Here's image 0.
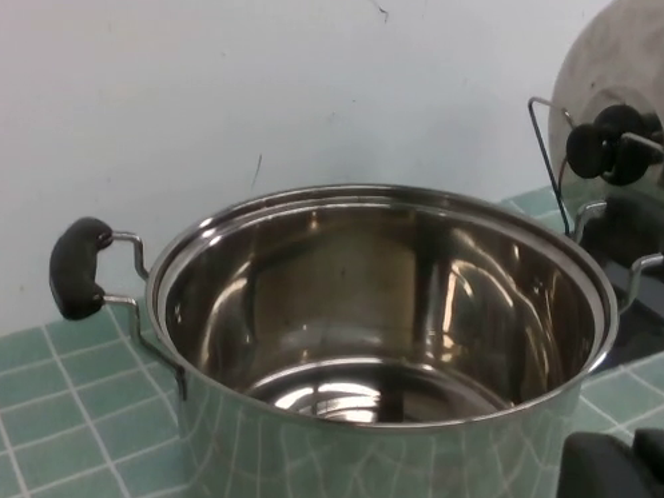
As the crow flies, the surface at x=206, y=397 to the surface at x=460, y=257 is 21.0 cm.
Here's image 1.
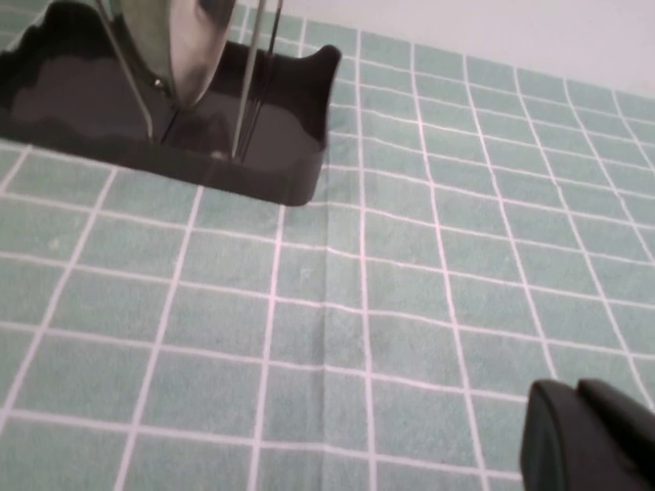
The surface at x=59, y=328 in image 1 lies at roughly 26.0 cm from the camera.
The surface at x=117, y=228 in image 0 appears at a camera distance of 60.2 cm.
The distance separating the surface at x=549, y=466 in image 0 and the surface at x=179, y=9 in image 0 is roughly 37.9 cm.
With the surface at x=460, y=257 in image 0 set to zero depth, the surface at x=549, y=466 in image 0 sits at -13.5 cm.
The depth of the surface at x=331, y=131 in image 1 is 41.1 cm.
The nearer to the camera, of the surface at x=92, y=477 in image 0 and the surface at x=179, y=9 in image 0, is the surface at x=92, y=477 in image 0.
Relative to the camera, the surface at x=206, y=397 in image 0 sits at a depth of 35.3 cm.
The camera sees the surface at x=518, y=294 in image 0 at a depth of 47.4 cm.
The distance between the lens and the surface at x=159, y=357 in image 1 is 26.0 cm.
